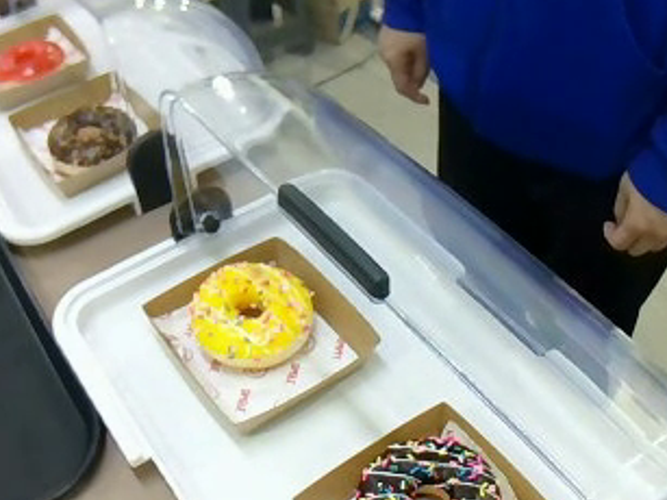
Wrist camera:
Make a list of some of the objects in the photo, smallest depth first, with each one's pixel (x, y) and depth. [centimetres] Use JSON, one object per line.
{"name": "yellow donut", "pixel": [246, 316], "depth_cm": 60.2}
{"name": "brown chocolate donut", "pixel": [83, 138], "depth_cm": 76.6}
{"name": "cardboard food tray", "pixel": [98, 90], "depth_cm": 83.9}

